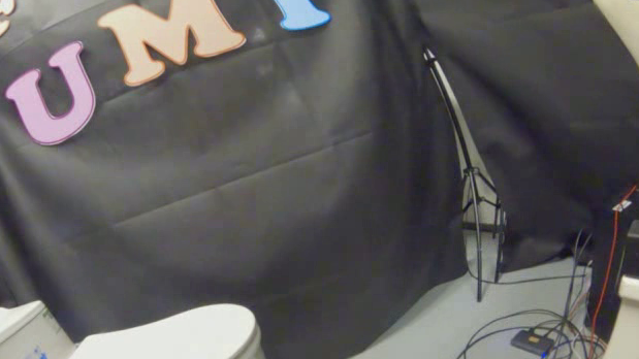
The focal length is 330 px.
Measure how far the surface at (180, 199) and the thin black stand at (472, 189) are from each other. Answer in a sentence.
That's roughly 875 millimetres.
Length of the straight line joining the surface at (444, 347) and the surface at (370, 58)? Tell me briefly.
Roughly 868 millimetres in a straight line.
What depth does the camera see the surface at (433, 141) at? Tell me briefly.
About 971 millimetres.
